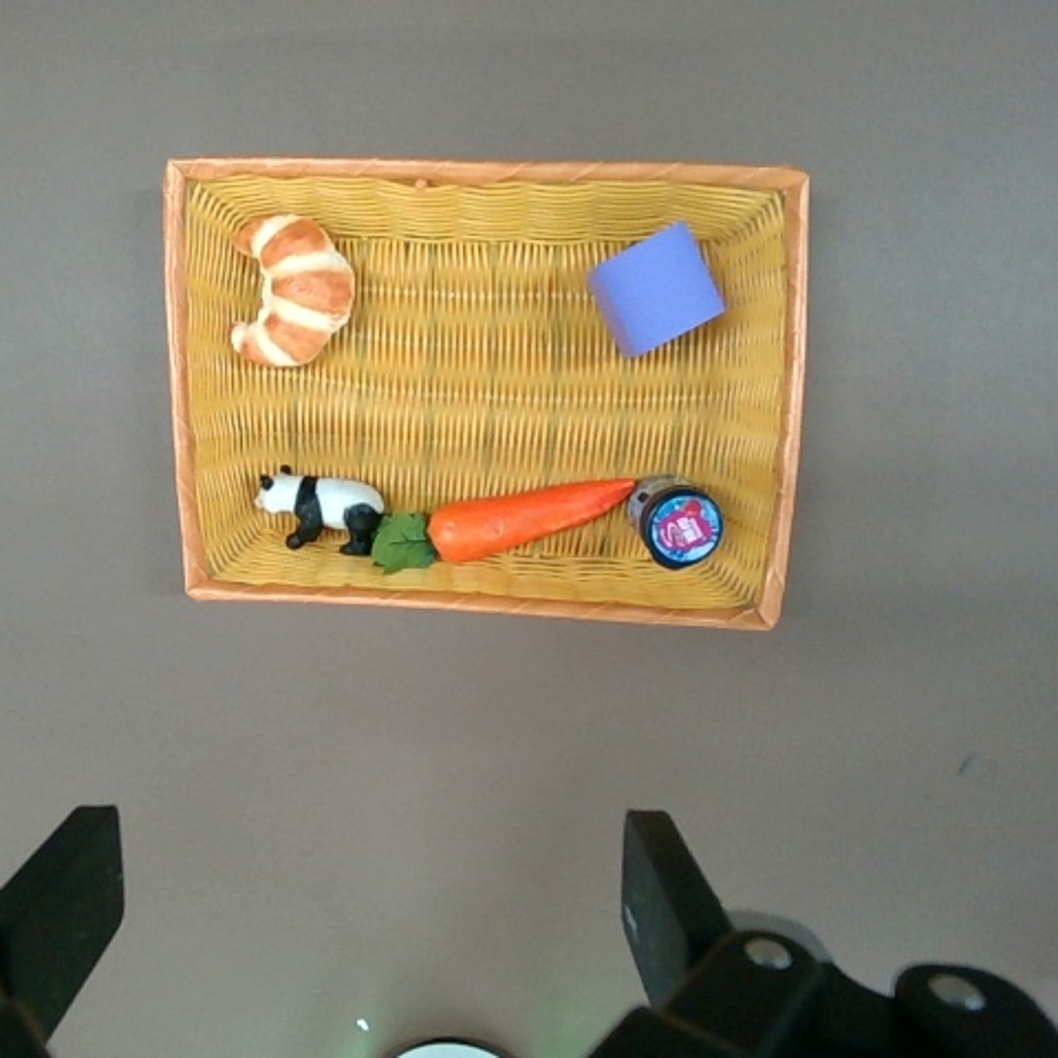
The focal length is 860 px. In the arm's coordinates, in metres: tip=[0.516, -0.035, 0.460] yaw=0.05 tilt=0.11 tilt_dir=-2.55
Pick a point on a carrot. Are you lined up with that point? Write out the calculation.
Carrot: pixel (470, 530)
Spot straight below the gripper: (468, 539)
Gap right in the picture ≈ 0.001 m
Gap up in the picture ≈ 0.006 m
Picture right, in the arm's axes = (cos(yaw), sin(yaw)) = (cos(0.05), sin(0.05)) = (0.999, 0.050)
Picture up, in the arm's axes = (-sin(yaw), cos(yaw)) = (-0.050, 0.999)
Move = gap right × picture right + gap up × picture up = 0.001 × (0.999, 0.050) + 0.006 × (-0.050, 0.999) = (0.001, 0.006) m
Target = tip + move = (0.516, -0.035) + (0.001, 0.006) = (0.517, -0.029) m
Distance to move = √(0.001² + 0.006²) = 0.006 m
Lined up (within 0.02 m)? 0.006 < 0.02, so yes
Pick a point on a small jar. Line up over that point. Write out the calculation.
Small jar: pixel (675, 516)
Spot straight below the gripper: (468, 539)
Gap right in the picture ≈ 0.128 m
Gap up in the picture ≈ 0.022 m
Picture right, in the arm's axes = (cos(yaw), sin(yaw)) = (cos(0.05), sin(0.05)) = (0.999, 0.050)
Picture up, in the arm's axes = (-sin(yaw), cos(yaw)) = (-0.050, 0.999)
Move = gap right × picture right + gap up × picture up = 0.128 × (0.999, 0.050) + 0.022 × (-0.050, 0.999) = (0.127, 0.028) m
Target = tip + move = (0.516, -0.035) + (0.127, 0.028) = (0.643, -0.007) m
Distance to move = √(0.127² + 0.028²) = 0.130 m
Lined up already (within 0.02 m)? 0.130 ≥ 0.02, so no
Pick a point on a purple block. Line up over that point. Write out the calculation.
Purple block: pixel (655, 292)
Spot straight below the gripper: (468, 539)
Gap right in the picture ≈ 0.118 m
Gap up in the picture ≈ 0.157 m
Picture right, in the arm's axes = (cos(yaw), sin(yaw)) = (cos(0.05), sin(0.05)) = (0.999, 0.050)
Picture up, in the arm's axes = (-sin(yaw), cos(yaw)) = (-0.050, 0.999)
Move = gap right × picture right + gap up × picture up = 0.118 × (0.999, 0.050) + 0.157 × (-0.050, 0.999) = (0.110, 0.163) m
Target = tip + move = (0.516, -0.035) + (0.110, 0.163) = (0.626, 0.128) m
Distance to move = √(0.110² + 0.163²) = 0.197 m
Lined up already (within 0.02 m)? 0.197 ≥ 0.02, so no
